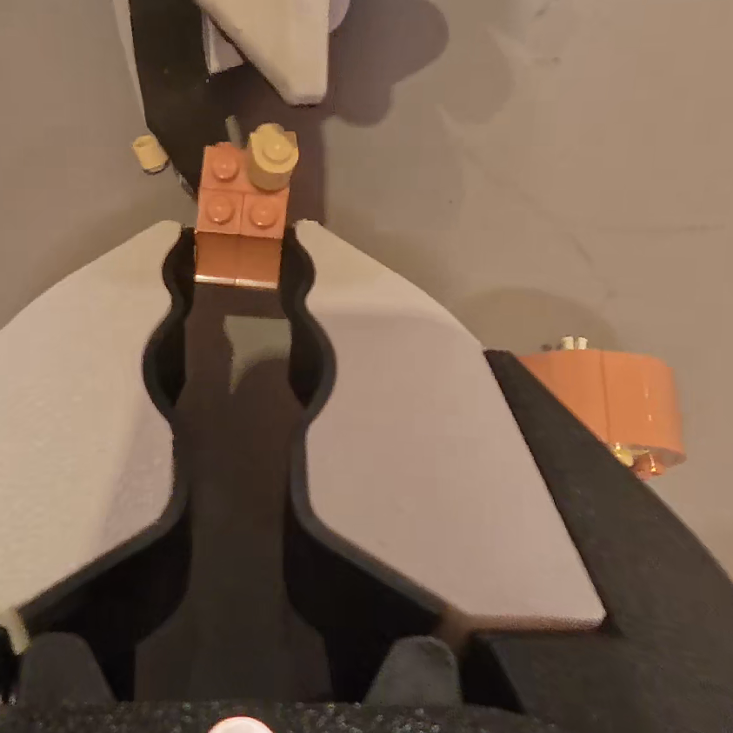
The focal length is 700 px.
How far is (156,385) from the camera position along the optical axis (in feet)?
0.304

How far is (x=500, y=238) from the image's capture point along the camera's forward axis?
6.80 inches

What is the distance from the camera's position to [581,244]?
0.172 meters

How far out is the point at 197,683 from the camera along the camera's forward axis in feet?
0.491

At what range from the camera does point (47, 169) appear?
0.181m

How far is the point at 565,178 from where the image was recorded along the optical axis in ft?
0.578

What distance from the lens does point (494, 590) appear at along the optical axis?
0.072 m
